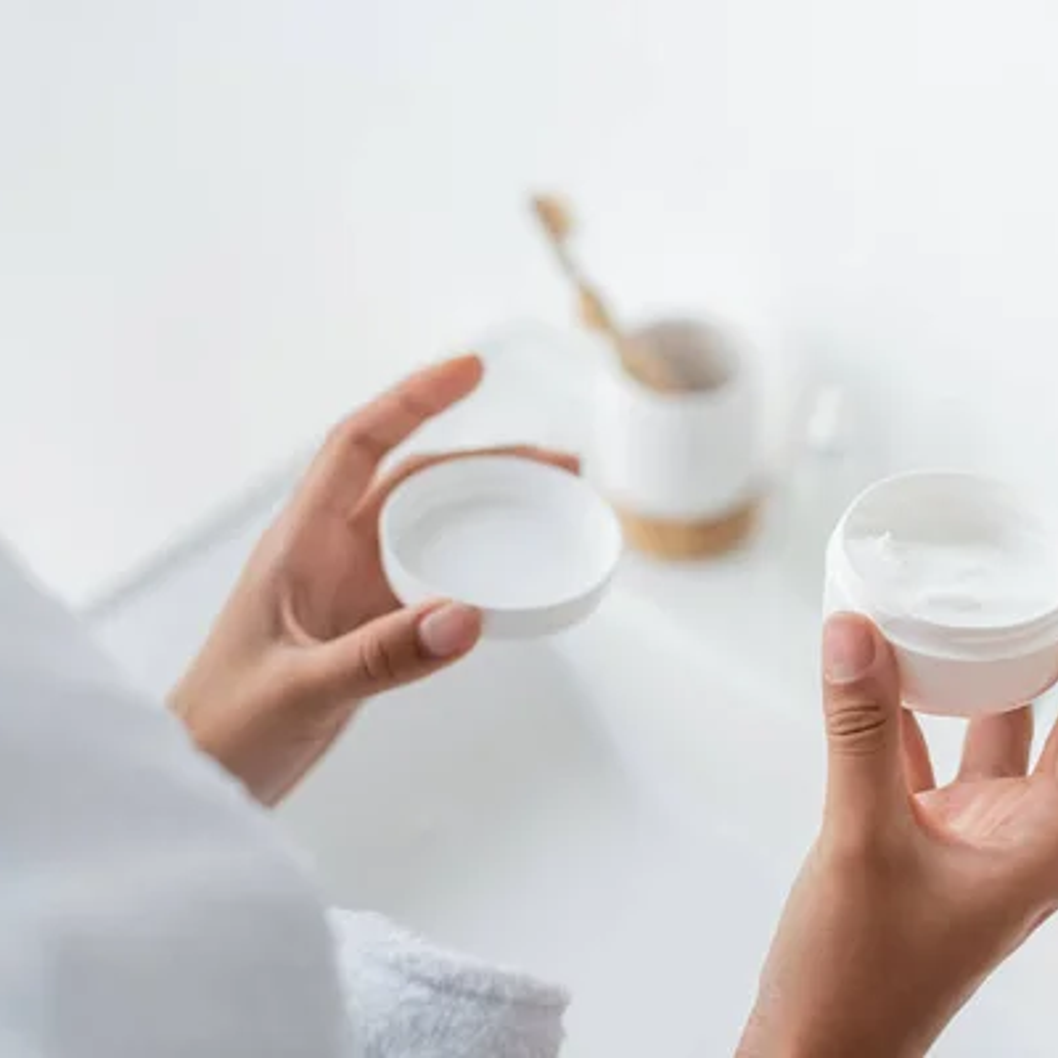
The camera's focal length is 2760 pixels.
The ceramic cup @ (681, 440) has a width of 65 mm.
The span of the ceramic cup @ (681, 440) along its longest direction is 94 mm.
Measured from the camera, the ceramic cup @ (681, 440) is 1075 mm away.
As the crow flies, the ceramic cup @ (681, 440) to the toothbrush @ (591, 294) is 66 mm.
